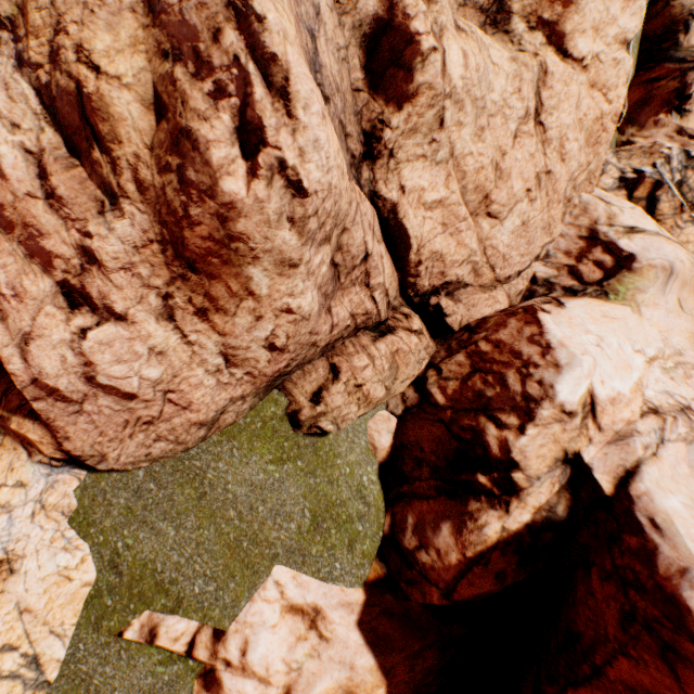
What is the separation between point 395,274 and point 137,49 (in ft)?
15.1

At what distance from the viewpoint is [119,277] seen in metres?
4.46

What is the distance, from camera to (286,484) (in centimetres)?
602

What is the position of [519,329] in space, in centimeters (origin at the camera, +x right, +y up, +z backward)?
(308, 32, -619)

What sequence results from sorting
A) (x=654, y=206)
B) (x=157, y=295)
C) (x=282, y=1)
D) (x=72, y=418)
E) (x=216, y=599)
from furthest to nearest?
1. (x=654, y=206)
2. (x=216, y=599)
3. (x=72, y=418)
4. (x=157, y=295)
5. (x=282, y=1)

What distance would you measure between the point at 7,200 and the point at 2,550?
5.30 m

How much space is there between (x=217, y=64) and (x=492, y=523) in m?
7.01

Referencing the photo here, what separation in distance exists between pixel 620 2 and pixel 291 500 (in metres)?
10.7

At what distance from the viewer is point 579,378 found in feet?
17.4

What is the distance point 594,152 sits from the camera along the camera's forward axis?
7.41m

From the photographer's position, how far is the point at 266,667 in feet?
17.9

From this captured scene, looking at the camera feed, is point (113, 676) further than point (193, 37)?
Yes

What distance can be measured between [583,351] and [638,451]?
1.70 m

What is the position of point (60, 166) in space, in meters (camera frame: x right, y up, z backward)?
(-3.49, 2.20, -4.22)

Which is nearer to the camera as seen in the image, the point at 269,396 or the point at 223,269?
the point at 223,269

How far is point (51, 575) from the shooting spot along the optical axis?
18.2ft

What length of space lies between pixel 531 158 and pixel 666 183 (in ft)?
13.6

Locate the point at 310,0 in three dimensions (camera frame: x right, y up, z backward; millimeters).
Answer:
(-451, 4298, -4305)

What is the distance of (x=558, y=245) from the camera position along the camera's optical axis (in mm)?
7789

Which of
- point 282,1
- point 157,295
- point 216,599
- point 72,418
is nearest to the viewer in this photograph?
point 282,1

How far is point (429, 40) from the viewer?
4723 mm

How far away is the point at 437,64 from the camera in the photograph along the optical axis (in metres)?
4.94
